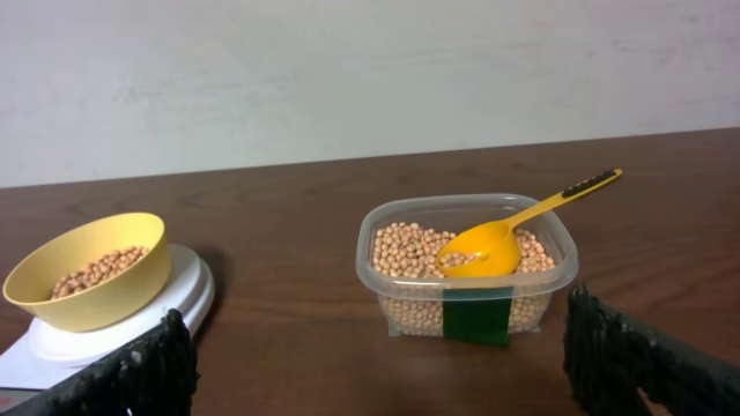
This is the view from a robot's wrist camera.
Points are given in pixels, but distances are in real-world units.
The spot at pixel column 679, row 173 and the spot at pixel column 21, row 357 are 725 millimeters apart.
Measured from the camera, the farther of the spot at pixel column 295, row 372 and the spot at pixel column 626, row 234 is the spot at pixel column 626, row 234.
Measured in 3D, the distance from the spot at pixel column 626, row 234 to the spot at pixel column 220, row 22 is 588 millimeters.
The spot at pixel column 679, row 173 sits 478 millimeters from the camera.
